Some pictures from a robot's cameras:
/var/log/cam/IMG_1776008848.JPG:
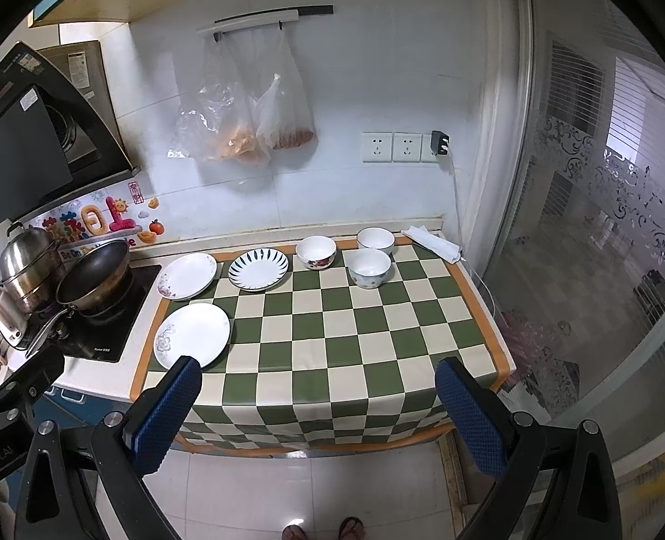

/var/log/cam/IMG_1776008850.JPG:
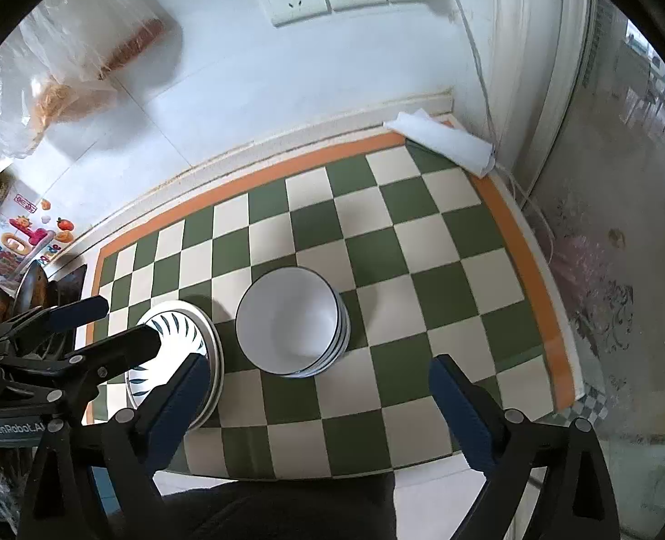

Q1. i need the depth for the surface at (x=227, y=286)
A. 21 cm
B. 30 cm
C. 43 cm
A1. C

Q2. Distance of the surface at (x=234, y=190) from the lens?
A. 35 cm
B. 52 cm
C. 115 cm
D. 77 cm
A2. B

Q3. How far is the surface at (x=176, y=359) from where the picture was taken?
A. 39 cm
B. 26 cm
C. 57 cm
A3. A

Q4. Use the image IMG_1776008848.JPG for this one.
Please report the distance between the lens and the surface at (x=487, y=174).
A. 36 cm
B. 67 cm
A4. B

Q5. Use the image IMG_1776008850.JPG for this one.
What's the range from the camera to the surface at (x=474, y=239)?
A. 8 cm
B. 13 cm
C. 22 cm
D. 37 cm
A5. D

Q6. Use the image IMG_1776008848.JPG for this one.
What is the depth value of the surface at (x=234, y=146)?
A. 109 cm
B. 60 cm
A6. B

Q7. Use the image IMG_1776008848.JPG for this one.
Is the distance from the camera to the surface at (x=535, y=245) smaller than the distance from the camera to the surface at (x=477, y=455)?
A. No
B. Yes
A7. A

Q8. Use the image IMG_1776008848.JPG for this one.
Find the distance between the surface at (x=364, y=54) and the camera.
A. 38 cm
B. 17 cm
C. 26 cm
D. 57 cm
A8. D

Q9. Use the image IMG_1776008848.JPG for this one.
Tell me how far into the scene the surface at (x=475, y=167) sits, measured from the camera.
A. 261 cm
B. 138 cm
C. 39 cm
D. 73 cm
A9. D

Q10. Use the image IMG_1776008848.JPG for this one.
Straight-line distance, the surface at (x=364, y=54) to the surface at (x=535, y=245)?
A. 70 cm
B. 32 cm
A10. A

